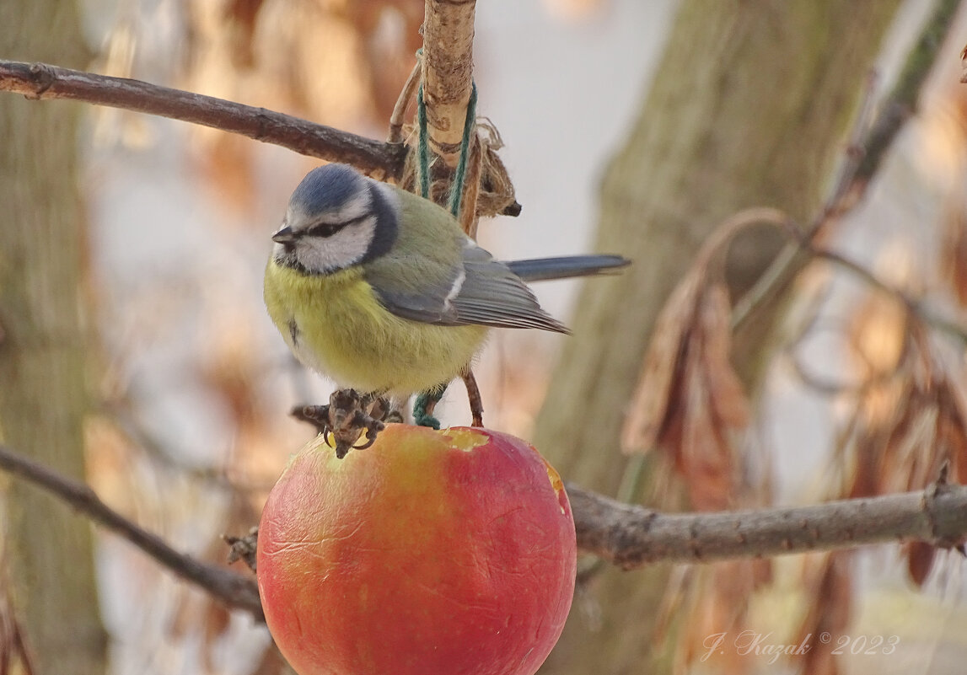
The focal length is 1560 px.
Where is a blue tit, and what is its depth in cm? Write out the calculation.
Position in the image: (393, 286)
Edges: (268, 263), (564, 327)
Span in the image = √((564 − 268)² + (327 − 263)²) = 303 px
Actual span ≈ 7.4 cm
Distance = focal length × actual span ÷ span in the image = 1560 × 7.4 ÷ 303 = 38.1 cm
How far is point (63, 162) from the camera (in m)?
0.440
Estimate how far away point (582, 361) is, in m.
0.533
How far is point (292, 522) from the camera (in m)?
0.318
